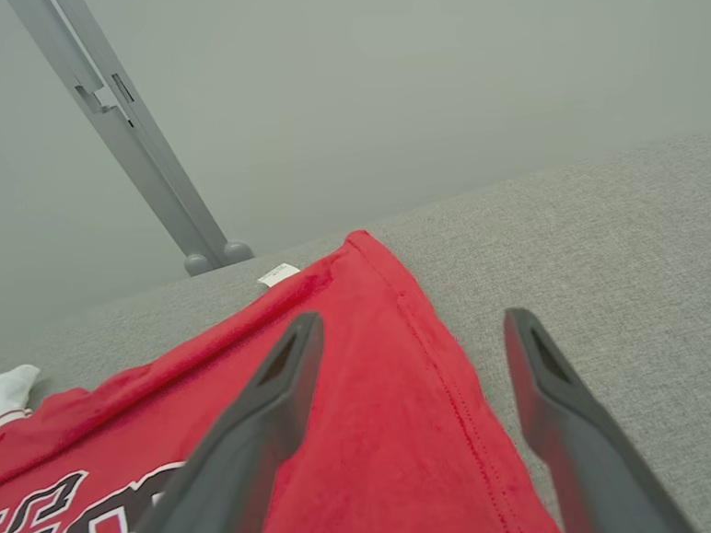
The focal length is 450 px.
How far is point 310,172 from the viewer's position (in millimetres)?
671

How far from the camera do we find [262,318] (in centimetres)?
31.0

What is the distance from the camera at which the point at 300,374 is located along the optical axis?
0.303 ft

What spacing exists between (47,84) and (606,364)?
686mm

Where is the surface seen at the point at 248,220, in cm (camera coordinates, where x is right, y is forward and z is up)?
(-16.0, 71.5, 6.9)

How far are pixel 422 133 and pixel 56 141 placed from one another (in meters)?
0.49

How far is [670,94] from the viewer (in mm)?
616

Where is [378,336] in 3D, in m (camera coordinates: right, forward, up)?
(0.014, 0.259, -0.040)

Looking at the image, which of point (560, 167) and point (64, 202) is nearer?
point (560, 167)

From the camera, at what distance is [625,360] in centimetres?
21.0

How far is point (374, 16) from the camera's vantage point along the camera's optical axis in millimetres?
557

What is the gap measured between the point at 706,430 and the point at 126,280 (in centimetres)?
78.6

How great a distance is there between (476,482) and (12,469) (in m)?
0.26

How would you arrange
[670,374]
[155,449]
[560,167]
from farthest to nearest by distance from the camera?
1. [560,167]
2. [155,449]
3. [670,374]

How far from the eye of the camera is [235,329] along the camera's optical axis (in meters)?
0.30

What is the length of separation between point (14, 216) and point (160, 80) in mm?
314

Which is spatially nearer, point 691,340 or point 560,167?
point 691,340

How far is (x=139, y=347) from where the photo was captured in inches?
13.84

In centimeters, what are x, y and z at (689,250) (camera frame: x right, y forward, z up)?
(20.0, 25.6, 1.0)

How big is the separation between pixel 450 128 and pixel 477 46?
4.22 inches

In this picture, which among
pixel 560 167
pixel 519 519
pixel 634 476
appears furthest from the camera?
pixel 560 167

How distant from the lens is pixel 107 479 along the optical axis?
0.811 ft

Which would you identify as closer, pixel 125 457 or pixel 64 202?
pixel 125 457
